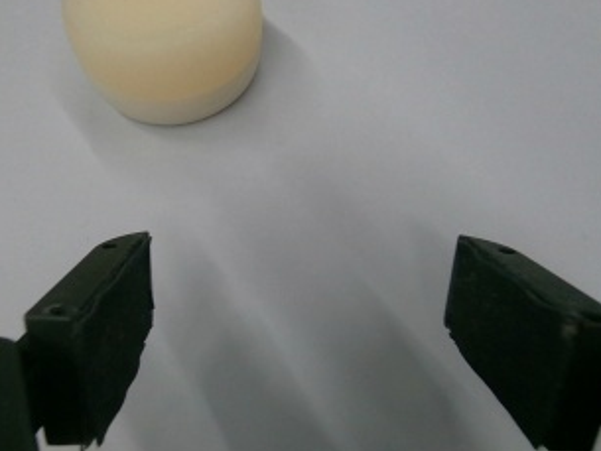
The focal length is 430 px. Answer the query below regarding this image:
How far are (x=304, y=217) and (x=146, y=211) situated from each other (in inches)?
1.99

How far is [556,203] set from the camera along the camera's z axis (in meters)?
0.14

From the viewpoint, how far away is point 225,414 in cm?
11.0

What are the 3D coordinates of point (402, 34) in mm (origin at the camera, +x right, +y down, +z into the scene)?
(39, -74, 169)

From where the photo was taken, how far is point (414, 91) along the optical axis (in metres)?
0.16

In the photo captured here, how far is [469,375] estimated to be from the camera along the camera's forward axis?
0.383 ft

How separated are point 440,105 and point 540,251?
5.8cm

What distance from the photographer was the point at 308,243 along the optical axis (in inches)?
5.14

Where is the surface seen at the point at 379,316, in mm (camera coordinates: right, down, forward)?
(22, 25, 122)

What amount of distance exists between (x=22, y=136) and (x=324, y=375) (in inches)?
5.21

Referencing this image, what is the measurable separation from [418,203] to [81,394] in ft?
0.35

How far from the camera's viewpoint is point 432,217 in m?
0.14

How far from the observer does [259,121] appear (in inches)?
5.90

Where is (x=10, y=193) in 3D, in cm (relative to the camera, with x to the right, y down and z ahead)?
(-9.8, -1.1, 13.5)

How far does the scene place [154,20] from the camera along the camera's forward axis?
0.12 meters

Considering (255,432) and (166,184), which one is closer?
(255,432)

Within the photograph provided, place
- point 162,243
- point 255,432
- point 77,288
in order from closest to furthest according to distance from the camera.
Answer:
point 77,288 < point 255,432 < point 162,243

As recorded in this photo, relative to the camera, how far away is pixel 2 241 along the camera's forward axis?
0.13 metres

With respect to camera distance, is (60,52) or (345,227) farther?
(60,52)

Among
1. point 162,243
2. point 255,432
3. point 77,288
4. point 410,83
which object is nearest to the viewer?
point 77,288

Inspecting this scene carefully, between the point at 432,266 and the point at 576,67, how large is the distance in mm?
98

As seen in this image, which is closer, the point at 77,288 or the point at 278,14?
the point at 77,288
